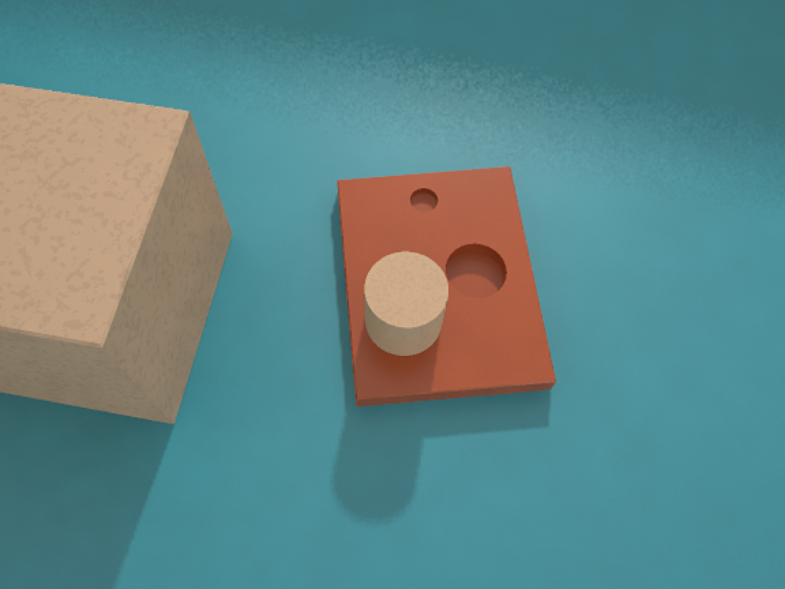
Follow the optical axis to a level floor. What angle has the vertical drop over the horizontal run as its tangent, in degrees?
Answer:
Around 65°.
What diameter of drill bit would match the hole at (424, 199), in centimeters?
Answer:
Around 1.1 cm.
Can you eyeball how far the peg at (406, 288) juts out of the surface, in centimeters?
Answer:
Around 2.5 cm.
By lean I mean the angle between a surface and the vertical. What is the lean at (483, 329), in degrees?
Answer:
Around 90°.
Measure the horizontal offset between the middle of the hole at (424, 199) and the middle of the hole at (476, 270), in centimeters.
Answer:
Around 3.5 cm.
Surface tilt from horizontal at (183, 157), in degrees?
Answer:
Around 90°.
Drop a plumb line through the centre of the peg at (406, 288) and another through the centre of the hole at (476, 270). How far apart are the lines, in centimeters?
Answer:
Around 3.3 cm.
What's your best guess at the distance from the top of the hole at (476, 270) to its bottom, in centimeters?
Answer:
Around 0.6 cm.
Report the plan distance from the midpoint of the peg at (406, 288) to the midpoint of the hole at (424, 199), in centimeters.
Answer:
Around 5.0 cm.
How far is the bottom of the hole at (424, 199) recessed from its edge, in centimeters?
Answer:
Around 0.3 cm.
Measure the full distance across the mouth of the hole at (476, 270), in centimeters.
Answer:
Around 2.2 cm.
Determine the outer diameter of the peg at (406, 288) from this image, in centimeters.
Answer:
Around 2.7 cm.
